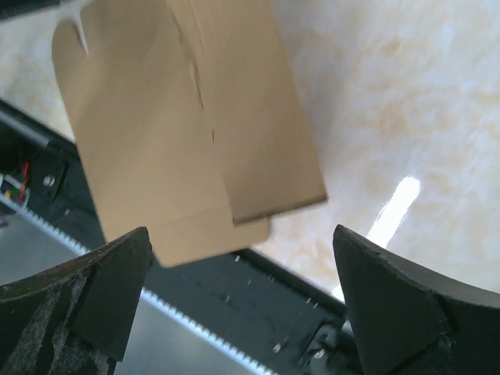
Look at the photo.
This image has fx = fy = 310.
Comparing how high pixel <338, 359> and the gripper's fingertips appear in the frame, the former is lower.
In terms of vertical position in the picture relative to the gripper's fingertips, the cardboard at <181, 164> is further up.
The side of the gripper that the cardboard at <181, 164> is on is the left.
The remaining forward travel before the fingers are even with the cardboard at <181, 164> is 20.1cm.
